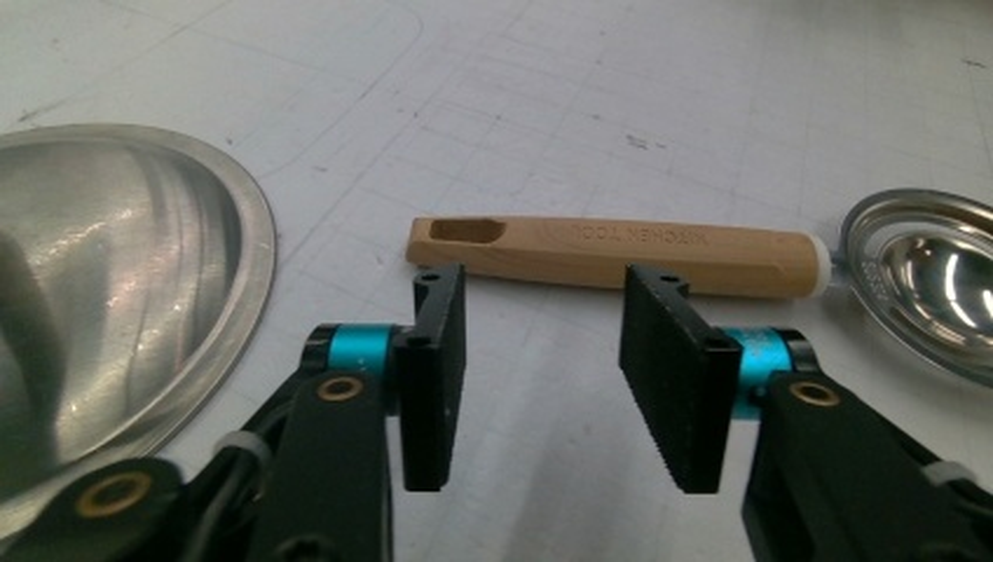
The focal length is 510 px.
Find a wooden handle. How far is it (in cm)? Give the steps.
Location: (736, 263)
Edges: (411, 240), (829, 267)
Apparent size = √((829 - 411)² + (267 - 240)²) = 419 px
Actual size ≈ 12.1 cm
Distance from the camera = focal length · actual size / apparent size = 510 · 12.1 / 419 = 14.7 cm
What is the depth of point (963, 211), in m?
0.173
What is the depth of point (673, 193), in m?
0.182
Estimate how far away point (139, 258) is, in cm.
14.6
